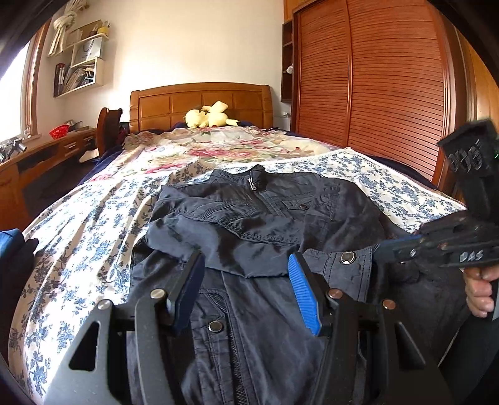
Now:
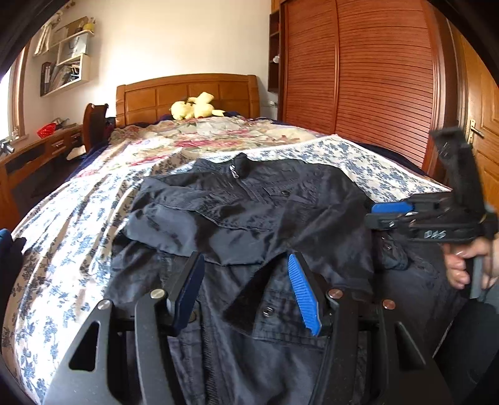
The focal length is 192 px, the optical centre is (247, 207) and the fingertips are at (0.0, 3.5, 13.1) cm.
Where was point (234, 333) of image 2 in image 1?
[263, 342]
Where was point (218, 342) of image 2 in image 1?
[246, 351]
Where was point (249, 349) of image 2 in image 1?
[278, 357]
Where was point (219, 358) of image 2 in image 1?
[247, 366]
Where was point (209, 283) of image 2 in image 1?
[234, 294]
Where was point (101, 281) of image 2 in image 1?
[120, 288]
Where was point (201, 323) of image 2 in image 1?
[229, 333]
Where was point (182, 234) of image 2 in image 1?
[205, 246]
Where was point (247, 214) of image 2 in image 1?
[267, 228]
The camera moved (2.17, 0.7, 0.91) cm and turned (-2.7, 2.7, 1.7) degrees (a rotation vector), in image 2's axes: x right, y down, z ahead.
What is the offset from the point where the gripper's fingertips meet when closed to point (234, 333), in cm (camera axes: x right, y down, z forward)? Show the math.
Match in image 1: (263, 342)
Lens distortion: too large to triangulate
Depth ≈ 14.5 cm
Right of the camera ≈ -1.2 cm
Down from the camera ≈ 11.3 cm
From the fingertips = (right, down, depth) - fingertips = (-1.2, 11.3, 14.5) - (0.0, 3.5, 13.1) = (-1.2, 7.8, 1.4) cm
Is that point where the fingertips would close? no
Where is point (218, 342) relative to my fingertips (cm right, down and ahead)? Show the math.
Match in image 1: (246, 351)
Lens distortion: too large to triangulate
Depth ≈ 13.6 cm
Right of the camera ≈ -2.5 cm
Down from the camera ≈ 11.8 cm
From the fingertips = (right, down, depth) - fingertips = (-2.5, 11.8, 13.6) - (0.0, 3.5, 13.1) = (-2.5, 8.3, 0.5) cm
Is that point where the fingertips would close? no
